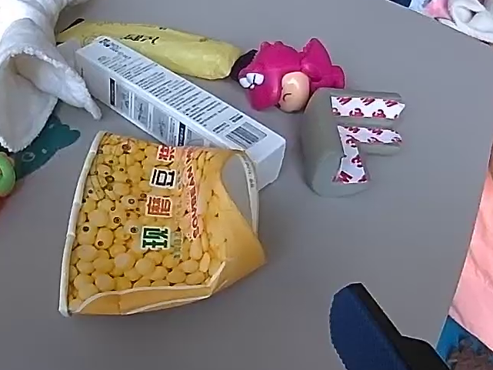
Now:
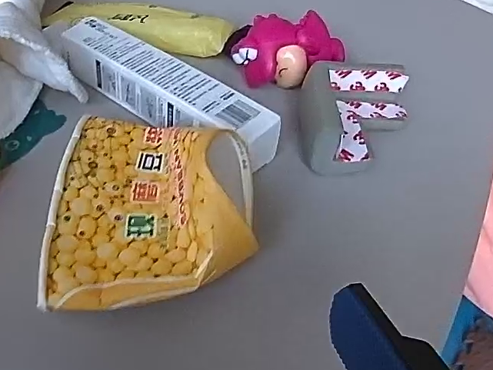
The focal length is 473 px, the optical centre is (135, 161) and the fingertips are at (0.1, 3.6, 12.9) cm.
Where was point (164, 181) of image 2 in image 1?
[177, 196]
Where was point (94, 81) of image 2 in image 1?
[107, 99]
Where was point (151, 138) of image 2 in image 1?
[164, 156]
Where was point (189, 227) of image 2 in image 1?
[202, 239]
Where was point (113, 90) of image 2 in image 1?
[125, 108]
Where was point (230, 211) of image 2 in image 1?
[242, 226]
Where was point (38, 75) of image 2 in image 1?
[55, 90]
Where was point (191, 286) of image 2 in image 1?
[204, 294]
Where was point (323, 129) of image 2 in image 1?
[325, 152]
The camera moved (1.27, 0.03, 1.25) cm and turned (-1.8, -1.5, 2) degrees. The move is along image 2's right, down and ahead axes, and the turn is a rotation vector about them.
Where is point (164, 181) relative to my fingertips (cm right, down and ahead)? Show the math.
Same point in image 1: (177, 196)
Lens distortion: small
Without the rotation = (177, 196) rotated by (1.8, 1.5, -2) degrees = (190, 179)
Parallax in x = 190 - 164 = 26 px
Pixels from centre = 190 - 135 = 55 px
Depth = (focal length * move right - pixels from centre * move ahead) / parallax = (473 * 1.27 - 55 * 1.25) / 26 = (600.71 - 68.75) / 26 = 531.96 / 26 = 20.5 cm
Right of the camera = (x - centre x) * depth / focal length = (164 - 135) * 20.5 / 473 = 1.3 cm
Down from the camera = (y - centre y) * depth / focal length = (181 - 161) * 20.5 / 473 = 0.9 cm
From the fingertips = (right, down, depth) - fingertips = (1.3, 0.9, 20.5) - (0.1, 3.6, 12.9) = (1.2, -2.7, 7.6) cm
Would the fingertips close on that exact spot? no
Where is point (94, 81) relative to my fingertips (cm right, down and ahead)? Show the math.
Same point in image 1: (107, 99)
Lens distortion: small
Without the rotation = (107, 99) rotated by (1.8, 1.5, -2) degrees = (117, 85)
Parallax in x = 117 - 94 = 23 px
Pixels from centre = 117 - 135 = -18 px
Depth = (focal length * move right - pixels from centre * move ahead) / parallax = (473 * 1.27 - (-18) * 1.25) / 23 = (600.71 - (-22.5)) / 23 = 623.21 / 23 = 27.1 cm
Right of the camera = (x - centre x) * depth / focal length = (94 - 135) * 27.1 / 473 = -2.3 cm
Down from the camera = (y - centre y) * depth / focal length = (81 - 161) * 27.1 / 473 = -4.6 cm
From the fingertips = (right, down, depth) - fingertips = (-2.3, -4.6, 27.1) - (0.1, 3.6, 12.9) = (-2.4, -8.2, 14.2) cm
Would the fingertips close on that exact spot? no
